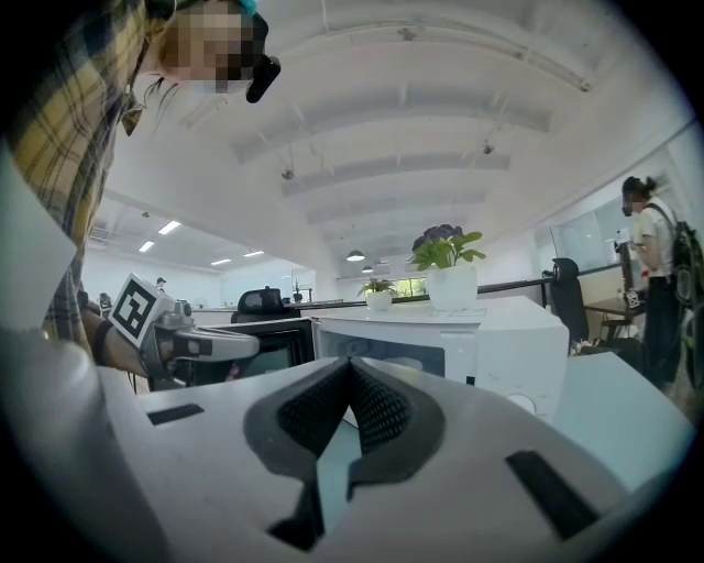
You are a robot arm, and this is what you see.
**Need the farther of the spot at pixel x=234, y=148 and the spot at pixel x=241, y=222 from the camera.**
The spot at pixel x=241, y=222

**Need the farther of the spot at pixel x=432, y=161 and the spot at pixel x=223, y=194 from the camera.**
The spot at pixel x=432, y=161

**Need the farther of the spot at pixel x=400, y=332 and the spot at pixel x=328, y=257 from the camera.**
The spot at pixel x=328, y=257

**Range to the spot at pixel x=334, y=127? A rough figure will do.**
2.1m

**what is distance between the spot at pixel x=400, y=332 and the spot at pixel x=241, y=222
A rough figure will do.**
3.6m

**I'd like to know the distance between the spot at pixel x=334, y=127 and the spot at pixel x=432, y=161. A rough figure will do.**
2.1m

